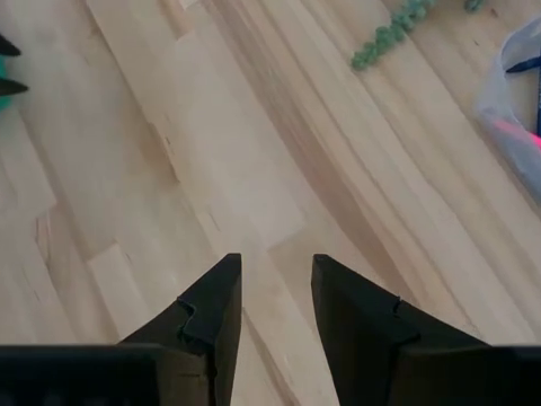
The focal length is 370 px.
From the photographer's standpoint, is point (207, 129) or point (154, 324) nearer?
point (154, 324)

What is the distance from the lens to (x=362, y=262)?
329mm

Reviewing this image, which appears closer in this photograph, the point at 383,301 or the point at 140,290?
the point at 383,301

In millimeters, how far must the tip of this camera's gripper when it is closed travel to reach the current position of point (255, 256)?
240

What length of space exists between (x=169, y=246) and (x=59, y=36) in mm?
290

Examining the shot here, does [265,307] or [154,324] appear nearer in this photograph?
[154,324]

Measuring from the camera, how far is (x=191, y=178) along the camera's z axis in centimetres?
36.7

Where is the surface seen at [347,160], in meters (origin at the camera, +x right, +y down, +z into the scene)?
(0.070, -0.039, 0.340)

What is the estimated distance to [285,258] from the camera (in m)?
0.341

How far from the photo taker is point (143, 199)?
375 millimetres

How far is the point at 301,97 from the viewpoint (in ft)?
1.161

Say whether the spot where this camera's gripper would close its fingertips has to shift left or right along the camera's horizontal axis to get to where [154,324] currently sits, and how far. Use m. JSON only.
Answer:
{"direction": "left", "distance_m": 0.024}

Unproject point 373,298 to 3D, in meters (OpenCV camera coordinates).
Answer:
(0.021, 0.020, 0.077)

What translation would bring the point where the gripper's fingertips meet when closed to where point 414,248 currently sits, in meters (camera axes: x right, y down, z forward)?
(0.120, 0.020, 0.213)

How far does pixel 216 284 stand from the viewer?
8.1 centimetres

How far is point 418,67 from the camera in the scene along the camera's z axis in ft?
1.103

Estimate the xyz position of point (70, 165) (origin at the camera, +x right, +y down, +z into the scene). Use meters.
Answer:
(-0.226, -0.043, 0.397)

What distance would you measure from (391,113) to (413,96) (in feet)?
0.076

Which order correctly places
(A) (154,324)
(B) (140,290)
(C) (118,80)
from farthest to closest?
(C) (118,80) > (B) (140,290) > (A) (154,324)

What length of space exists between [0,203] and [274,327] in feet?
1.153

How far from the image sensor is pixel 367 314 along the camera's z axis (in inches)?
2.79

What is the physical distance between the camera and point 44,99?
16.26 inches

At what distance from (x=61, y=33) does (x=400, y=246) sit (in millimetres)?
444

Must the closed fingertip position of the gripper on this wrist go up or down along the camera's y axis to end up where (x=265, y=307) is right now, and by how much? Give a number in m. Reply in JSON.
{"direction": "down", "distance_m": 0.078}

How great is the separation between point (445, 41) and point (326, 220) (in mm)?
191

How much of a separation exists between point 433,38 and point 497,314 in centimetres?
24.2

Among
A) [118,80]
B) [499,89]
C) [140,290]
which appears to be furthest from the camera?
[118,80]
